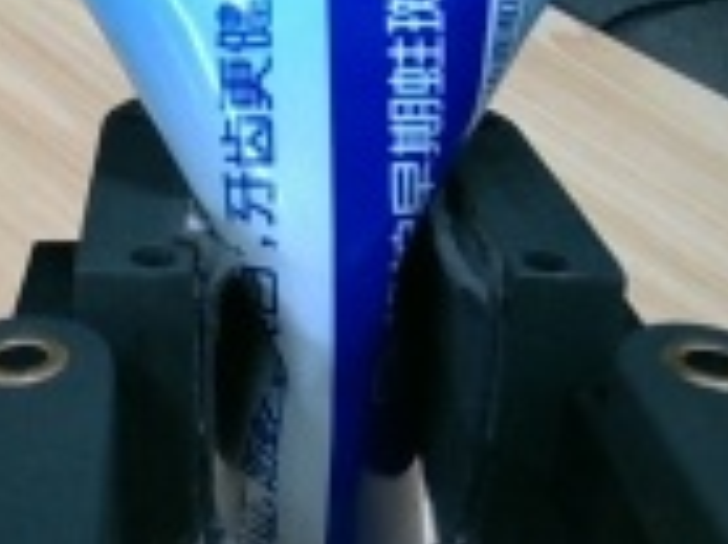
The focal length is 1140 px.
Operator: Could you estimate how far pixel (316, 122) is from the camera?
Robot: Depth: 0.081 meters.
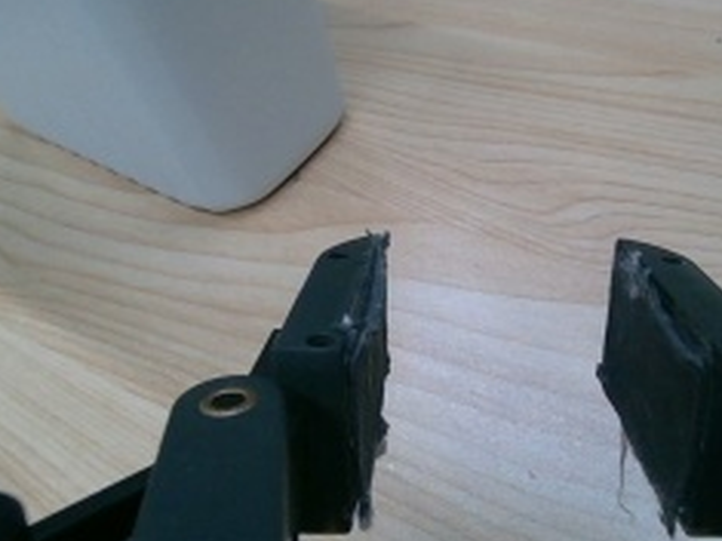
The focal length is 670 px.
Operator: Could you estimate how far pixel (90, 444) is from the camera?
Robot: Depth: 0.185 meters.
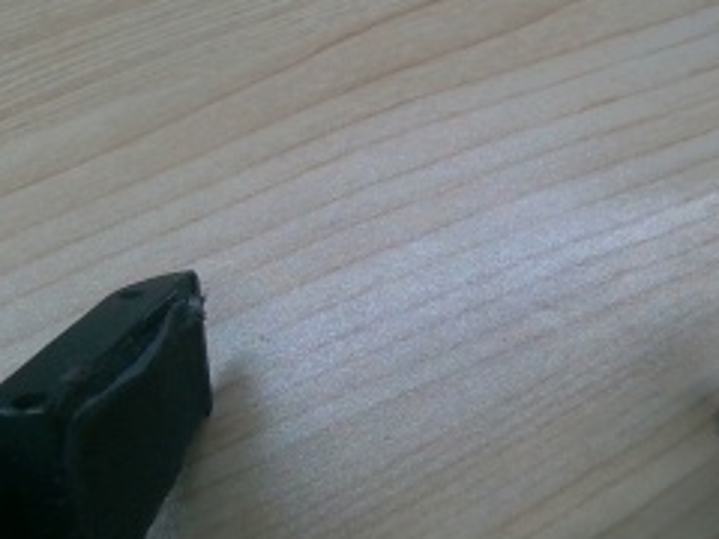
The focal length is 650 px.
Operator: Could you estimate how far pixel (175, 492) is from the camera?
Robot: Depth: 0.102 meters.
